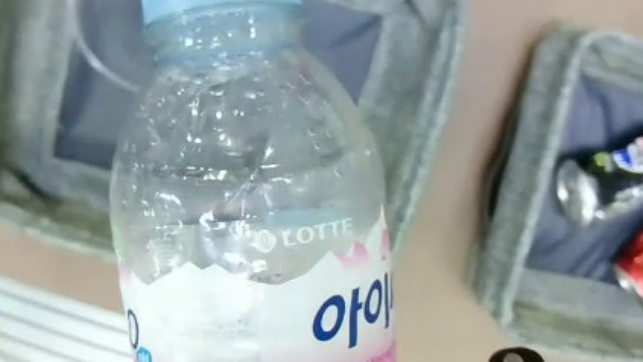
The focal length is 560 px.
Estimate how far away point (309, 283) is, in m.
0.099
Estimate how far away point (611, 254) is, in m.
0.400
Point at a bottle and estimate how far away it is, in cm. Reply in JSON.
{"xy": [254, 242], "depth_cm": 9.8}
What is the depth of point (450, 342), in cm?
43.5
